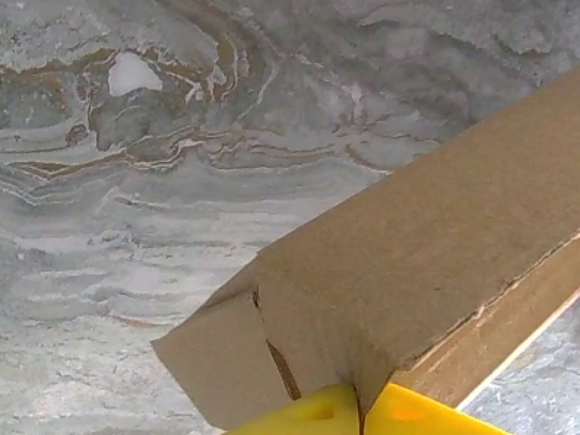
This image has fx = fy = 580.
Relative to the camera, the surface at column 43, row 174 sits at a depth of 9.8 in.
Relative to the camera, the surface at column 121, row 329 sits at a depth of 10.8 in.
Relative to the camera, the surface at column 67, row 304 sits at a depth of 10.4 in.
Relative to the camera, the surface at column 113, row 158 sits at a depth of 10.1 in.
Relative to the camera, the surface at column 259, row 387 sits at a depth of 5.3 in.
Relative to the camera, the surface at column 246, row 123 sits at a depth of 10.6 in.
